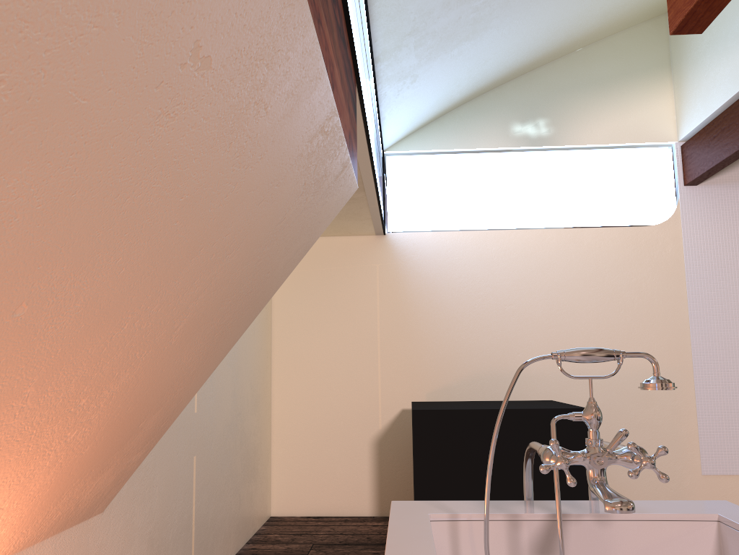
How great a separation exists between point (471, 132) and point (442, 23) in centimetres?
132

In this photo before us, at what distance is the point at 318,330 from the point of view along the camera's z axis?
14.5 ft

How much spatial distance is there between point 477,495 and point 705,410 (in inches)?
78.2

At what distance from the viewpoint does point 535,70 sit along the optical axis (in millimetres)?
4626

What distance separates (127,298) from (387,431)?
336cm

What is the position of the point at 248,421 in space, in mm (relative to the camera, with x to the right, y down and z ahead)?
(-712, 697, 3766)

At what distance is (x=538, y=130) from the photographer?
4547mm

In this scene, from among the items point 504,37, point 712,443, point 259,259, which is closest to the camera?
point 259,259

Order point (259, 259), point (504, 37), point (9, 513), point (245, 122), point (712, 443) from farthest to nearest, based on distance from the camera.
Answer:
point (712, 443) → point (504, 37) → point (259, 259) → point (9, 513) → point (245, 122)

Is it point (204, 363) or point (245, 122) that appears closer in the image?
point (245, 122)

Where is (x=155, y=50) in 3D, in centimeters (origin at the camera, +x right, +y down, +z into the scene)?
(-26, -31, 78)

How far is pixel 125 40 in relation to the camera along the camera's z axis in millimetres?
724

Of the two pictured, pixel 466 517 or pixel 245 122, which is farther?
pixel 466 517

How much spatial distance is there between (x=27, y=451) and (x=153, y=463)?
3.95ft

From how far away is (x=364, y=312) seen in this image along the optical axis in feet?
14.5

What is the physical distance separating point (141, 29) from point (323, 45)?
0.56 m

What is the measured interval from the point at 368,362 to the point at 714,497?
242 centimetres

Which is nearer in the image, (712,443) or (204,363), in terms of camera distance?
(204,363)

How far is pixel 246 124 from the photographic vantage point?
3.62ft

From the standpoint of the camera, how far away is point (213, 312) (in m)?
1.61

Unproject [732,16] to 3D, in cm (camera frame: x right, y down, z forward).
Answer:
(212, -167, 373)

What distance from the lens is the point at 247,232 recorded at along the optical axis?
56.8 inches

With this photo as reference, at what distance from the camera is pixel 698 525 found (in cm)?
140
